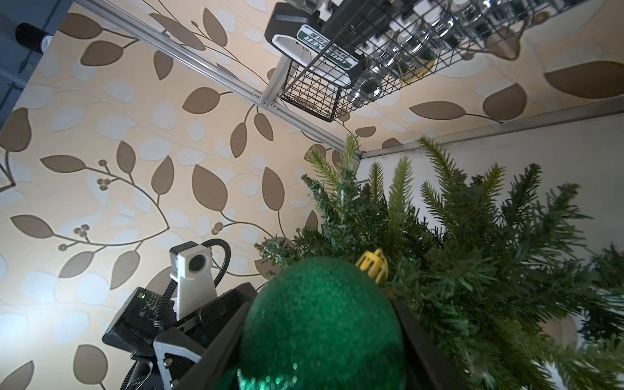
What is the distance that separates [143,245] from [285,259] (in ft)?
2.361

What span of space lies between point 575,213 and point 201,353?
0.234 m

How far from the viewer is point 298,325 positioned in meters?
0.072

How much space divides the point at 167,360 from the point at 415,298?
0.118m

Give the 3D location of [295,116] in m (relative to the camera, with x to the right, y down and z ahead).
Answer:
(-0.078, -0.258, 0.802)

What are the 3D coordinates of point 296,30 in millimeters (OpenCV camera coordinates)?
(-22, -158, 230)

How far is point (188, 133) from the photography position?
697 mm

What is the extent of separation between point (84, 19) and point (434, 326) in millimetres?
978

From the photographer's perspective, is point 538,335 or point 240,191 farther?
point 240,191

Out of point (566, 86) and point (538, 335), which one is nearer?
point (538, 335)

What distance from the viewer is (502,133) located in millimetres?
442

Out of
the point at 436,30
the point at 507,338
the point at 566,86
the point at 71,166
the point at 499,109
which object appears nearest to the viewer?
the point at 436,30

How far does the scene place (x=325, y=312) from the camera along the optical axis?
0.074 metres

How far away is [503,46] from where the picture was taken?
31.5cm

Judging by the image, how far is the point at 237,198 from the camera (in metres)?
0.764

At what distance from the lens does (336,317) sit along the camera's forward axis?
0.238 ft

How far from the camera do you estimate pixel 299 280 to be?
0.083m

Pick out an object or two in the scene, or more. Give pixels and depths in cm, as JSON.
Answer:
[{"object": "green glitter bauble", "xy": [320, 314], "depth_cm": 7.3}]
